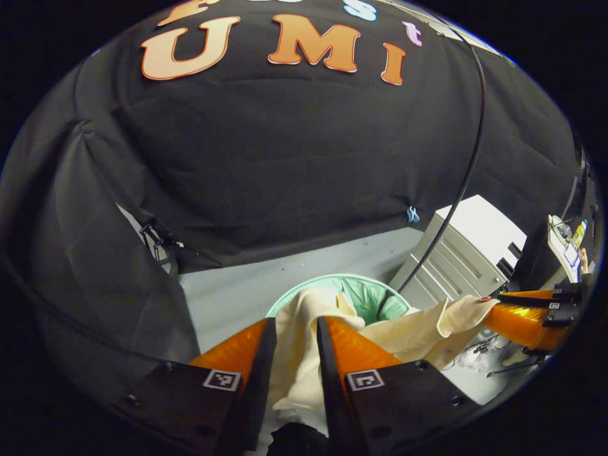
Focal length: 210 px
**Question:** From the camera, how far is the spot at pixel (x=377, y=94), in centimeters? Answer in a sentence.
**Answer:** From the viewpoint of this photo, the spot at pixel (x=377, y=94) is 58.3 cm away.

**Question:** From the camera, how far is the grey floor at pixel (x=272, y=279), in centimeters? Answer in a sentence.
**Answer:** From the viewpoint of this photo, the grey floor at pixel (x=272, y=279) is 97.7 cm away.

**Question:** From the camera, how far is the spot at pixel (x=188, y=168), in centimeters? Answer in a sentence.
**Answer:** From the viewpoint of this photo, the spot at pixel (x=188, y=168) is 60.5 cm away.

